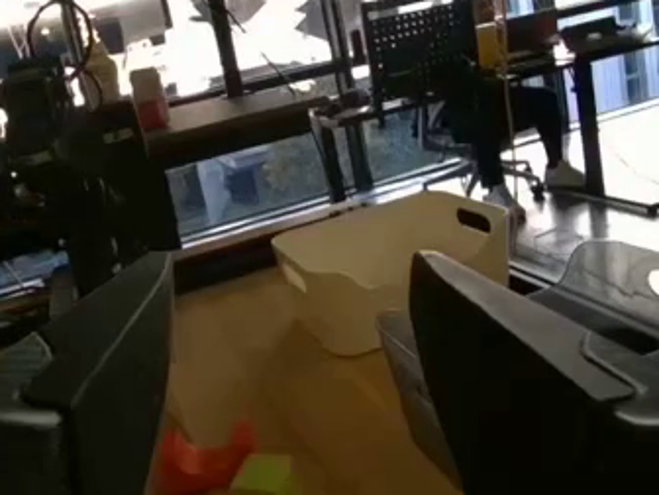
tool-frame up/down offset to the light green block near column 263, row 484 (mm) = down 241
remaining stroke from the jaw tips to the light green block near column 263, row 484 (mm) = 181
